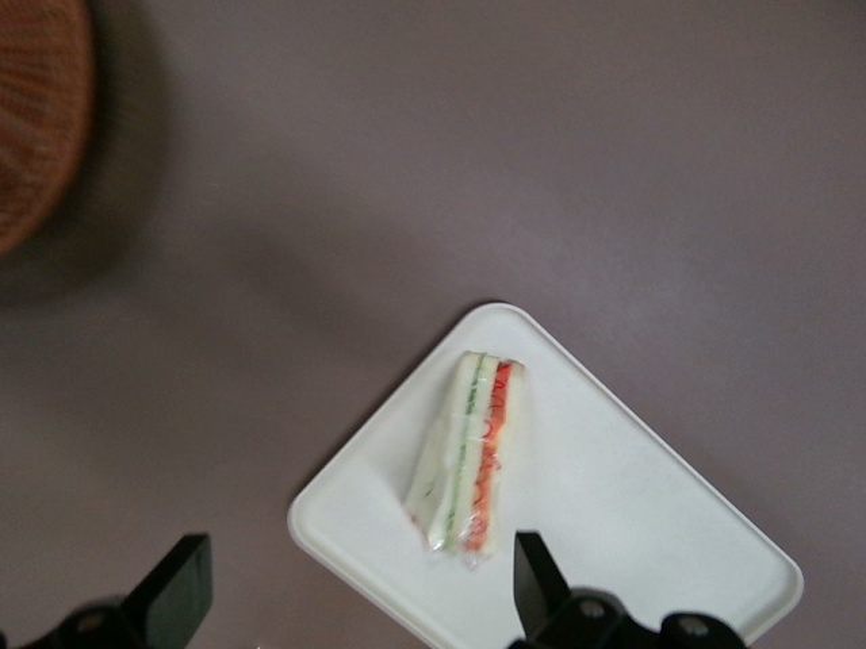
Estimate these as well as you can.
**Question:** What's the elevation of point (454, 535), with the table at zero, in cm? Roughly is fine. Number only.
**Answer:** 4

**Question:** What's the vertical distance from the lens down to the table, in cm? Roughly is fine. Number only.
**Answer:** 39

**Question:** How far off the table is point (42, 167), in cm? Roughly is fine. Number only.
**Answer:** 4

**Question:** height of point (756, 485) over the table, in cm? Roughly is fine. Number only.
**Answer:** 0

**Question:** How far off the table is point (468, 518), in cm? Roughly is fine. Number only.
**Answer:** 4

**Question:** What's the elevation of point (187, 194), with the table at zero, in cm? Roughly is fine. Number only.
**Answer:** 0

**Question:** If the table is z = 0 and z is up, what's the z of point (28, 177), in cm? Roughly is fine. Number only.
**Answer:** 3

